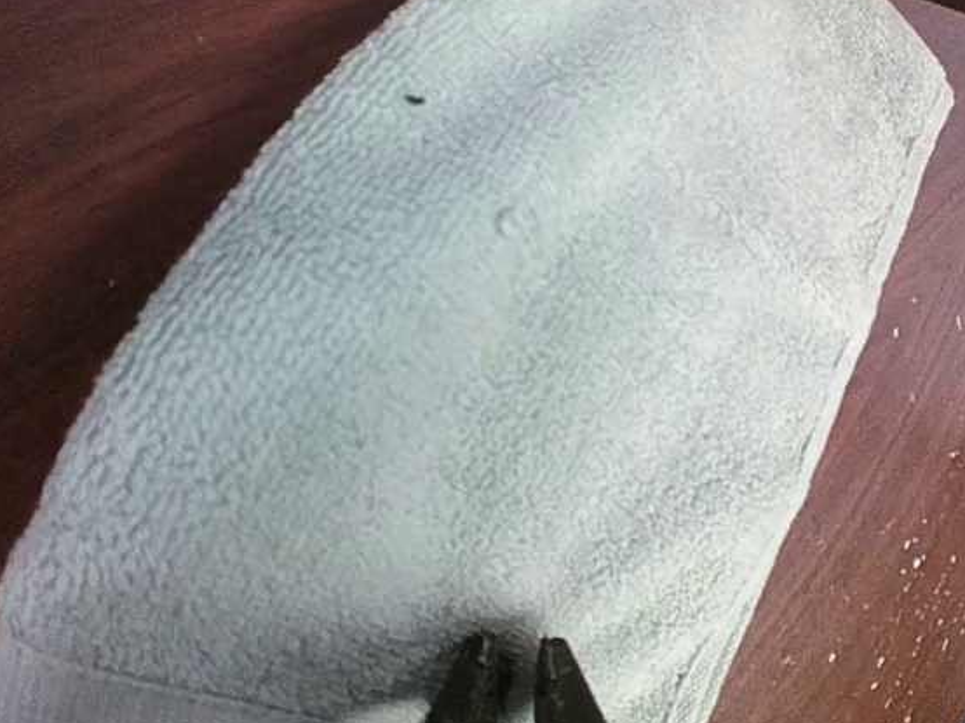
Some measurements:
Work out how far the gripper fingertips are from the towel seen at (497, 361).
0.05 meters
